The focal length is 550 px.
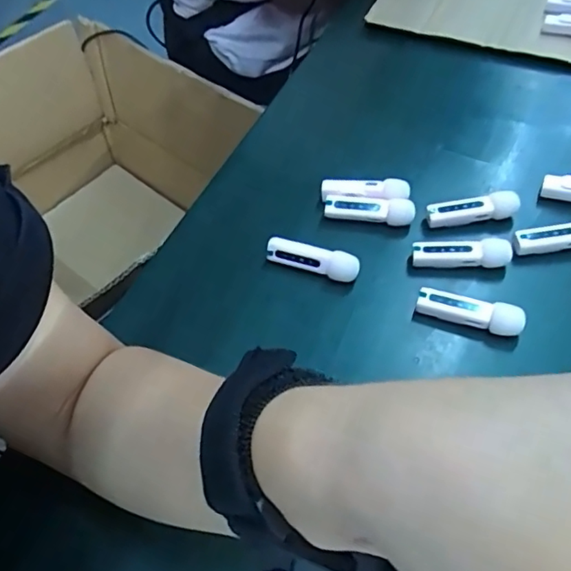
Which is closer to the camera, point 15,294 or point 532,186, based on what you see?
point 15,294

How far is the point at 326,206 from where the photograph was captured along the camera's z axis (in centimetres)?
40.0

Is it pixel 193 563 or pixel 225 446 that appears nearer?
pixel 225 446

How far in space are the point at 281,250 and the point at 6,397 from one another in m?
0.199

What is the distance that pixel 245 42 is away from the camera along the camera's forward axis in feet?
2.279

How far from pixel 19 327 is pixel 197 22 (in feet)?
2.049

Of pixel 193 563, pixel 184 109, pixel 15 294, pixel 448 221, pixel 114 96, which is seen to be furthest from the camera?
pixel 114 96

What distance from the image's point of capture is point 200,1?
0.720 m

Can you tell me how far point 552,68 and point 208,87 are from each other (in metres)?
0.368

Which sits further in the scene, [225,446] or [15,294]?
[15,294]

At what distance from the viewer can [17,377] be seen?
0.234 m

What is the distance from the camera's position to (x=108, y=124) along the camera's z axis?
864 millimetres

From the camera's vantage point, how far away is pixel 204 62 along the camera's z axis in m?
0.754

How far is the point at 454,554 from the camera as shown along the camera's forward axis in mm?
93

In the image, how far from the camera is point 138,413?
0.228m

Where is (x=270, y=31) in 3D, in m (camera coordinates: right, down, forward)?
(-0.018, -0.316, 0.678)

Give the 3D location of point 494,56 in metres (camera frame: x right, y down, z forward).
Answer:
(0.193, -0.212, 0.504)

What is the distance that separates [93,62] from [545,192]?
65.0 cm

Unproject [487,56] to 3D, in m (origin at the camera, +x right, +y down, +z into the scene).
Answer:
(0.187, -0.212, 0.505)

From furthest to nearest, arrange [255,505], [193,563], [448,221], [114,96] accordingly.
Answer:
1. [114,96]
2. [448,221]
3. [193,563]
4. [255,505]

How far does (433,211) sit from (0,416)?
0.298 meters

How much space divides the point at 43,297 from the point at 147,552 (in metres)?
0.146

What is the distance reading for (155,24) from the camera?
100.3cm
